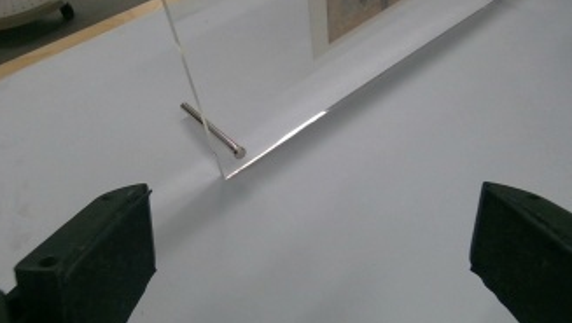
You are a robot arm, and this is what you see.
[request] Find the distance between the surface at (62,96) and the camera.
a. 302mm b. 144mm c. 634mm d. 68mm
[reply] a
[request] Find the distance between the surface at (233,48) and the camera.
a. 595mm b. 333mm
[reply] b
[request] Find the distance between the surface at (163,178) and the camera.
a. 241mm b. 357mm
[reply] a
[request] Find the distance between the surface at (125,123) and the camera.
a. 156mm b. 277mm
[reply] b
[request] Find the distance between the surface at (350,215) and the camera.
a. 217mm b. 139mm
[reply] a
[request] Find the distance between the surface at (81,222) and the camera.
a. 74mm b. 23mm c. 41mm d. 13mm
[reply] a
